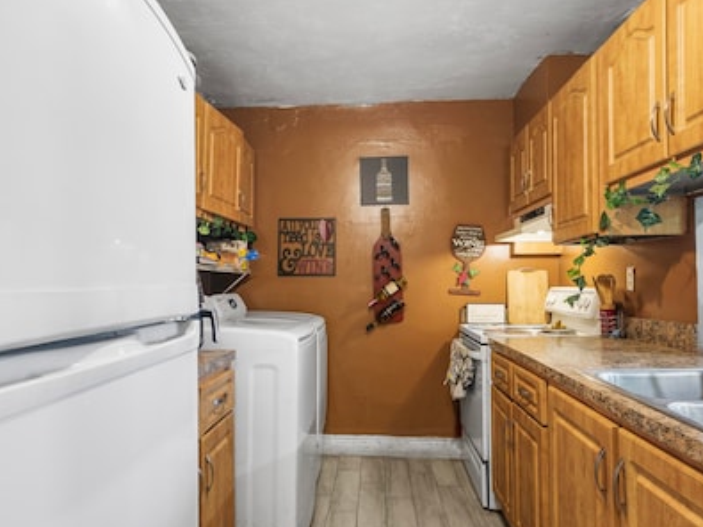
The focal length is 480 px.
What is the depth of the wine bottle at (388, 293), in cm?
332.2
